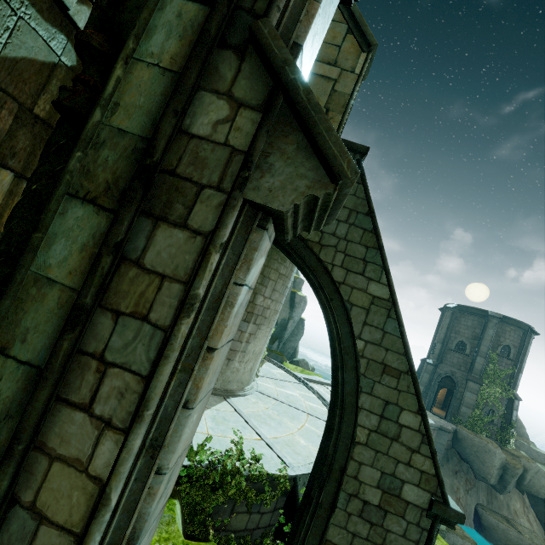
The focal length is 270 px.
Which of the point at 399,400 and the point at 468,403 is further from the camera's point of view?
the point at 468,403

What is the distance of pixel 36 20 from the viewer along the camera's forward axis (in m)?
3.65

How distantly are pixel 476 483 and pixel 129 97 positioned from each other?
28.2 meters

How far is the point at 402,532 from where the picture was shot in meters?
4.85

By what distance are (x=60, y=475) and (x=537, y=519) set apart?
105 feet

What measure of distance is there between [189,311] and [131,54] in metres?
1.66

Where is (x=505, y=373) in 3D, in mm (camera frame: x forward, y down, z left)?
(21797, 8072, -18630)

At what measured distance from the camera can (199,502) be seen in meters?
5.59

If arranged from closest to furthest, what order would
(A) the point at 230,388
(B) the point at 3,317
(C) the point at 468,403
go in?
(B) the point at 3,317 < (A) the point at 230,388 < (C) the point at 468,403

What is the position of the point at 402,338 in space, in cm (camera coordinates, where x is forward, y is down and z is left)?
(523, 127, -249)

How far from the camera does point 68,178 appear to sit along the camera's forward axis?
1630mm

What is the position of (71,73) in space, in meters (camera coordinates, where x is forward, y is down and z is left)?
(4.32, -3.15, 3.18)

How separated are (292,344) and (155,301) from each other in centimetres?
2313

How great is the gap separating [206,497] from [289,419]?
5.41m

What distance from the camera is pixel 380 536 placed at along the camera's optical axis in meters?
4.86

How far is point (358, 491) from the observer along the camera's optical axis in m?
4.97

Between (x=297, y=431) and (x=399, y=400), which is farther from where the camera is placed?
(x=297, y=431)

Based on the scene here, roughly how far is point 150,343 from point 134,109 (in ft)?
4.68

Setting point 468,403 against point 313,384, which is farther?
point 468,403

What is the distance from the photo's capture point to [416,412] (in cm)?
507

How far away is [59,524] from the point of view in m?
1.47

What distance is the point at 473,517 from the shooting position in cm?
1805

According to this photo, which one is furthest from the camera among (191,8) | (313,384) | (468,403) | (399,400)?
(468,403)
